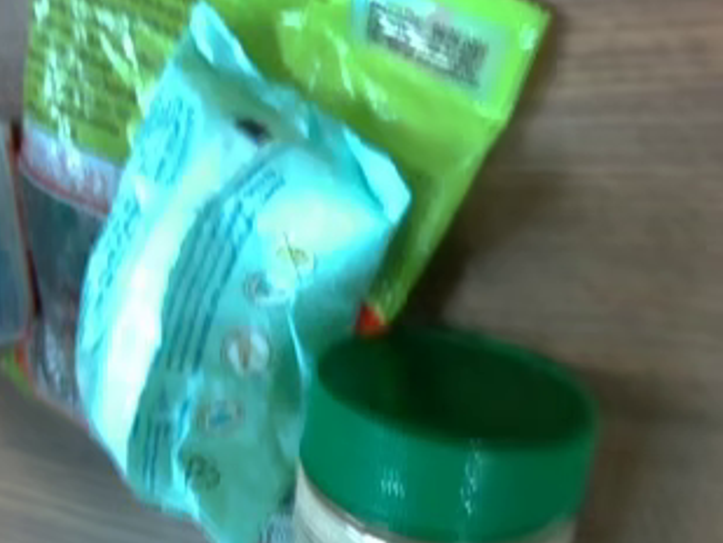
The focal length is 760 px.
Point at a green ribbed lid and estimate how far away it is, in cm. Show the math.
Location: (450, 420)
Opposite edges: (308, 410), (588, 466)
Size in the image = √((588 - 308)² + (466 - 410)²) = 286 px
True size ≈ 6.3 cm
Distance = focal length · true size / size in the image = 760 · 6.3 / 286 = 16.7 cm
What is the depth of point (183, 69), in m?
0.182
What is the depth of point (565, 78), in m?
0.176
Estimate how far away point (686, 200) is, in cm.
17.3
